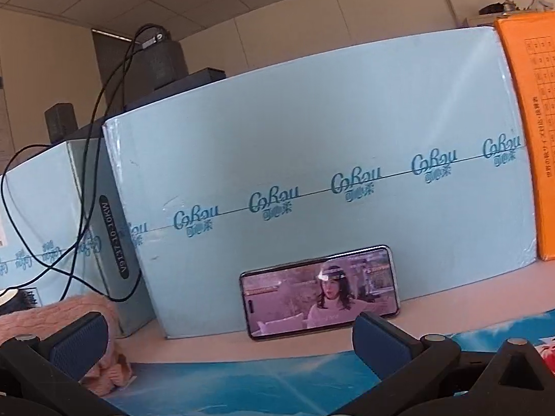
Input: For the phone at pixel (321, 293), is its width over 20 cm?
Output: No
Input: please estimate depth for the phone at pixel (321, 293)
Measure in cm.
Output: About 38.4 cm
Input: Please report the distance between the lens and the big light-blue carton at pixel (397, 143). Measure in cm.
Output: About 35.8 cm
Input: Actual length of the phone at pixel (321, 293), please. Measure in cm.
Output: About 16.4 cm
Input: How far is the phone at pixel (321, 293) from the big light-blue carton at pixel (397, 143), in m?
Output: About 0.175 m
